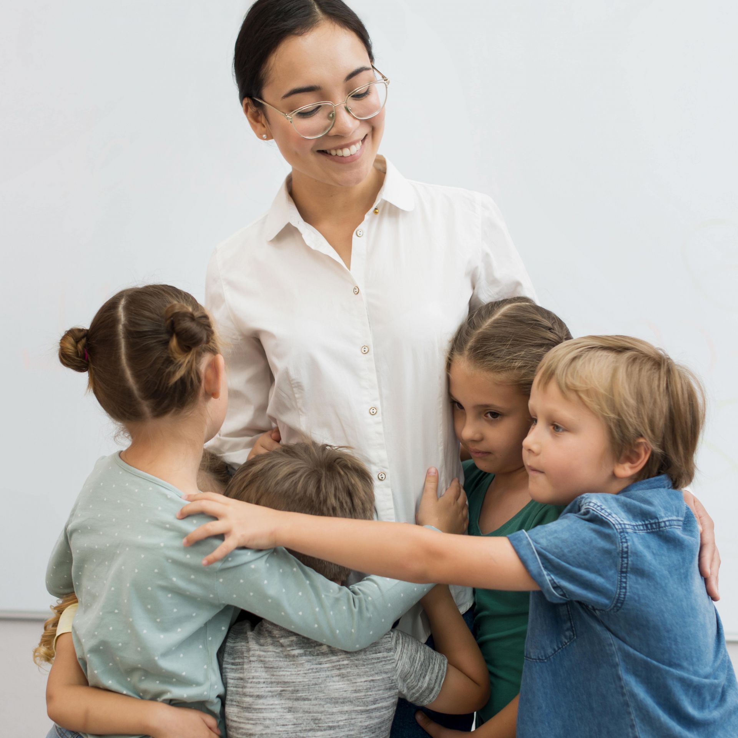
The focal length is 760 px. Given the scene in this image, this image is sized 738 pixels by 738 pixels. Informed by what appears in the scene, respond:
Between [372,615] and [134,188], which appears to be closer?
[372,615]

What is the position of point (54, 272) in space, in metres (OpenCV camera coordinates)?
(-0.96, -0.29, 2.30)

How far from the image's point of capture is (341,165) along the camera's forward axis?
129cm

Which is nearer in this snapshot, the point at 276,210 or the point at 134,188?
the point at 276,210

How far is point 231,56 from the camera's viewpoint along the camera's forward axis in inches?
86.4

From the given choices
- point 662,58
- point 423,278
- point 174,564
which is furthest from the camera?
point 662,58

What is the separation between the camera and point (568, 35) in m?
2.09

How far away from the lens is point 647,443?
1.05m

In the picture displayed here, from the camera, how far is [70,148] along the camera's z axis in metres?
2.25

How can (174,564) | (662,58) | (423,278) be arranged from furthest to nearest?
1. (662,58)
2. (423,278)
3. (174,564)

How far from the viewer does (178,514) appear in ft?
3.41

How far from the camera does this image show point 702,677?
1.01 meters

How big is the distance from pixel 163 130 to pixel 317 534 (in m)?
1.62

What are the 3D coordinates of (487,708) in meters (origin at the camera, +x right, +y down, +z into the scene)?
(0.20, 0.59, 1.30)

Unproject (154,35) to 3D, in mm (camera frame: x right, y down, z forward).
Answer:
(-622, -968, 2193)

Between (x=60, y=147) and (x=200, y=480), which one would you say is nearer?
(x=200, y=480)

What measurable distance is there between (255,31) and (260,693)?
1043 mm

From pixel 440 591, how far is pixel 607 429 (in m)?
0.44

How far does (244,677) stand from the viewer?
1.09 m

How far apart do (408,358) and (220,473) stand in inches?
16.8

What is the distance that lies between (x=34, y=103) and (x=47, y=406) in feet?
3.00

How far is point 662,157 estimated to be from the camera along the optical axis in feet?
6.97

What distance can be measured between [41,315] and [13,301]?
3.6 inches
